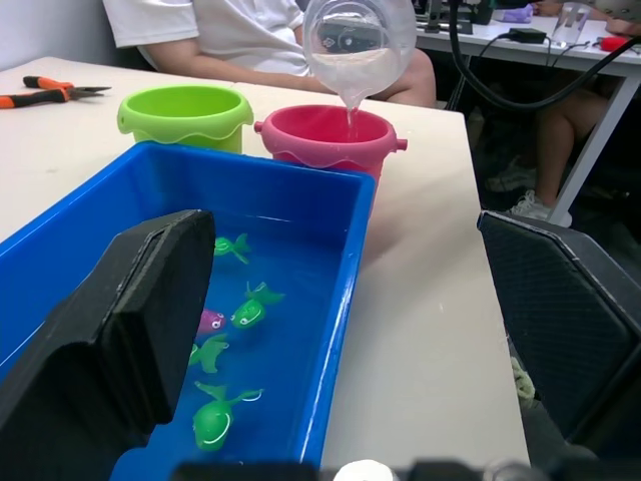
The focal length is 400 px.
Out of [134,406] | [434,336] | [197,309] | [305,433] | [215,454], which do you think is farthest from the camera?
[434,336]

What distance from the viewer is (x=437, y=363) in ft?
0.819

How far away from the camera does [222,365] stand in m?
0.220

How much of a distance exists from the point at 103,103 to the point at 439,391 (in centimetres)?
59.9

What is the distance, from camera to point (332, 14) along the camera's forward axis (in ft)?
0.935

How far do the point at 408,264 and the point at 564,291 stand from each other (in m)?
0.265

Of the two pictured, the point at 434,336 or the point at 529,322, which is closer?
the point at 529,322

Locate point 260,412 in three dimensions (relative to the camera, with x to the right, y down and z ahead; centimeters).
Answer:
(-2.9, 8.7, 20.0)

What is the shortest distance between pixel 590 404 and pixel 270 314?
208 mm

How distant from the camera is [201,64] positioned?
30.53 inches

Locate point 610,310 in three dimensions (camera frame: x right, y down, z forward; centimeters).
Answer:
(4.4, 1.0, 5.8)

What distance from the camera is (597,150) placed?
1167 millimetres

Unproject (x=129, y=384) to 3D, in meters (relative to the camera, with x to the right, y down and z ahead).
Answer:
(-0.030, 0.022, 0.061)

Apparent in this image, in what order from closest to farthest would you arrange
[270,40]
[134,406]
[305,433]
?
[134,406] → [305,433] → [270,40]

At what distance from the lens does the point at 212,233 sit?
97 mm

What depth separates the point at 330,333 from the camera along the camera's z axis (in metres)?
0.175

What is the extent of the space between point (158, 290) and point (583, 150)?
147.2 cm

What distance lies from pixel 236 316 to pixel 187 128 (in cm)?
16.2

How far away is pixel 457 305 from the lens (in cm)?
29.4

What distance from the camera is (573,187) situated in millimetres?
1263

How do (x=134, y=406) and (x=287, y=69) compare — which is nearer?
(x=134, y=406)

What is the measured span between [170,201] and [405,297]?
20.7cm

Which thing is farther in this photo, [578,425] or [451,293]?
[451,293]
